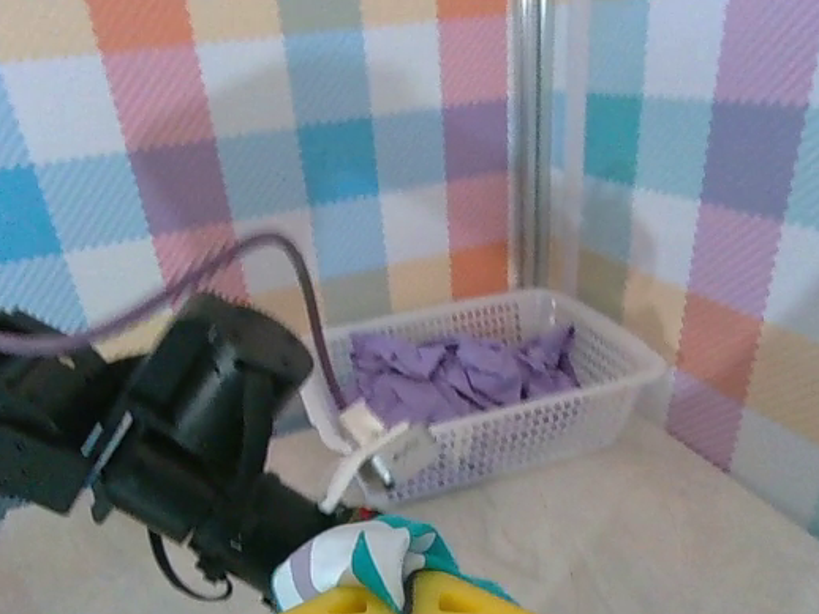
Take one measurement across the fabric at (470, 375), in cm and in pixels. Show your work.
True size ≈ 26.2 cm
Endpoints: (354, 380), (573, 372)
Size in pixels = √((573 − 354)² + (380 − 372)²) = 219 px
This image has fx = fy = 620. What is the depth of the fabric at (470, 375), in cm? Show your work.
Depth = focal length × true size ÷ size in pixels = 620 × 26.2 ÷ 219 = 74.2 cm
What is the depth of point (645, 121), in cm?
60.6
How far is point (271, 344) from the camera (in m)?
0.300
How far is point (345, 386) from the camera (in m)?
0.738
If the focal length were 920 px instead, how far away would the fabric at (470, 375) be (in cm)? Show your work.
Depth = focal length × true size ÷ size in pixels = 920 × 26.2 ÷ 219 = 110.1 cm
